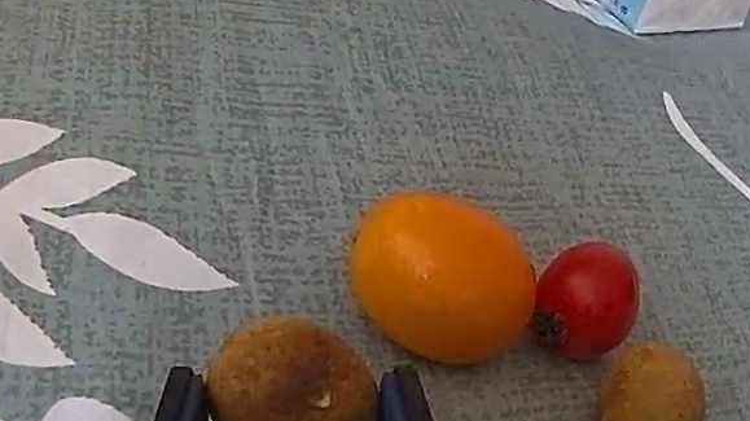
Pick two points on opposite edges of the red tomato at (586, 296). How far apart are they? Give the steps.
Real size ~ 2.8 cm
Edges: (586, 242), (586, 358)
Apparent size = 358 - 242 = 116 px
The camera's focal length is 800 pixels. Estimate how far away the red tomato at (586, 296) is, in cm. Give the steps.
Depth = focal length * real size / apparent size = 800 * 2.8 / 116 = 19.3 cm
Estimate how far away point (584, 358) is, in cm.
18.5
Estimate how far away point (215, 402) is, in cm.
12.3
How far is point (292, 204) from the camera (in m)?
0.211
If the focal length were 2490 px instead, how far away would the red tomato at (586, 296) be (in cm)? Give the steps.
Depth = focal length * real size / apparent size = 2490 * 2.8 / 116 = 60.1 cm
